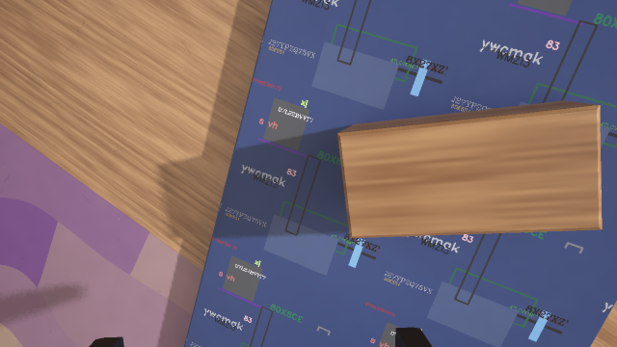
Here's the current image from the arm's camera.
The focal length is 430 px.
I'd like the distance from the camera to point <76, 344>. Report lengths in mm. 244 millimetres
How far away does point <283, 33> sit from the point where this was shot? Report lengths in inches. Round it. 7 inches
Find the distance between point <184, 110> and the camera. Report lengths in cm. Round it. 20 centimetres
